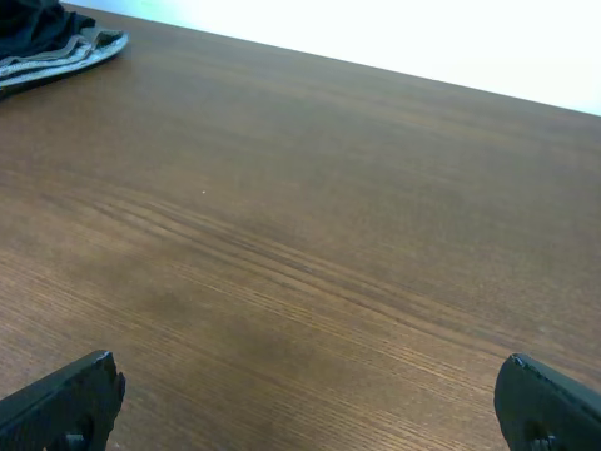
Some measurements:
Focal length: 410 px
[request] Guess how far the spot at pixel (117,323) is from the lens.
[reply] Around 26.1 cm
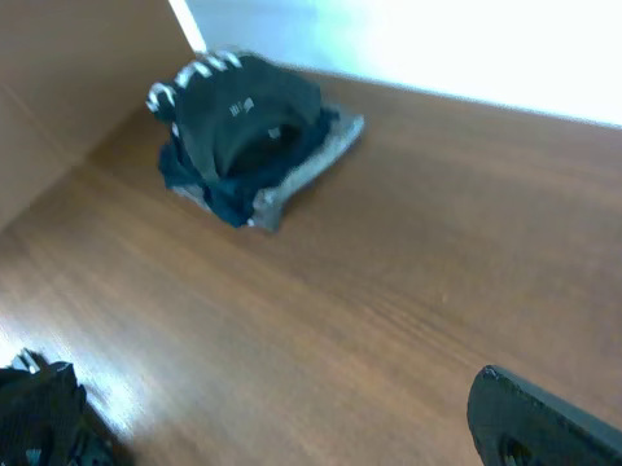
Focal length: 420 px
[request] Guess how far the spot at pixel (271,427) is from the lens.
[reply] Around 47.6 cm
